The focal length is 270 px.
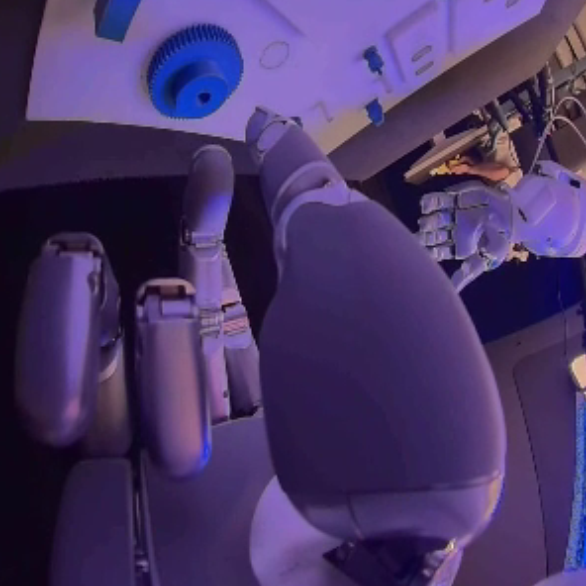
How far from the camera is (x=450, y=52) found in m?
0.228

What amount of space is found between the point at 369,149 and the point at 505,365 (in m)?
2.320

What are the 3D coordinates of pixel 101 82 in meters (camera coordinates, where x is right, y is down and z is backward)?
(-0.109, -0.095, -0.108)

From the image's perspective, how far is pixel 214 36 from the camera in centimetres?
11.3

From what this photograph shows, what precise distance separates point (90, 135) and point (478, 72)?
52.7 centimetres

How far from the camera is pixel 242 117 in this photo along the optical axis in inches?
8.43

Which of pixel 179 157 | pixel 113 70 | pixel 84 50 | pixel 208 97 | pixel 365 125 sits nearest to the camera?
pixel 84 50

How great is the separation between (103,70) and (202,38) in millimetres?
59

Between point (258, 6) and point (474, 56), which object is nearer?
point (258, 6)

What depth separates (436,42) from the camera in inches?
7.82

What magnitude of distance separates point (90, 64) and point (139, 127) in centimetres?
7.3

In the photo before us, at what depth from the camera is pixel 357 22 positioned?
0.154m

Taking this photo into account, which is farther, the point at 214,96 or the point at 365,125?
the point at 365,125

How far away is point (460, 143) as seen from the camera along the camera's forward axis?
4.283ft

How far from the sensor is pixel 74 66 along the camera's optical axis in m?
0.088

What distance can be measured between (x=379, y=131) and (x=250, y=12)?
14.42 inches

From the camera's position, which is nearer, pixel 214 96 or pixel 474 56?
pixel 214 96

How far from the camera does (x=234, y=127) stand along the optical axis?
8.76 inches

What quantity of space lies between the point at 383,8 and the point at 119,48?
182 millimetres

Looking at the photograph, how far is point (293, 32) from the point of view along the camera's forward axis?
14.5 centimetres

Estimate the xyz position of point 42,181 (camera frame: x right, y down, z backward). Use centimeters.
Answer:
(-19.9, -6.6, -14.5)

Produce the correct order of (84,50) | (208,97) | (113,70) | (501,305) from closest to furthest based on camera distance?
(84,50), (113,70), (208,97), (501,305)

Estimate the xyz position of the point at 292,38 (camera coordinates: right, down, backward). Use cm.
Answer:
(0.1, -14.0, -15.0)
